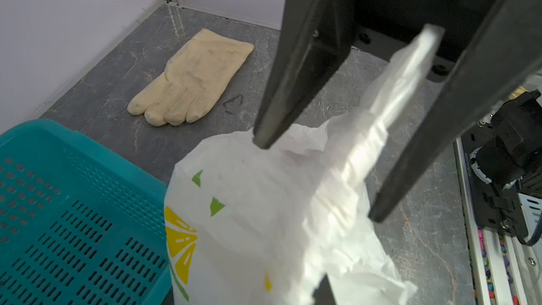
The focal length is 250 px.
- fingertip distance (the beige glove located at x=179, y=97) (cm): 43.2
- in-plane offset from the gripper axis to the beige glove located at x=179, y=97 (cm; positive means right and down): [-20.6, 9.0]
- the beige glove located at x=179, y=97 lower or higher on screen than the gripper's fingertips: higher
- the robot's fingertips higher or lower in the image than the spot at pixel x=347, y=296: higher
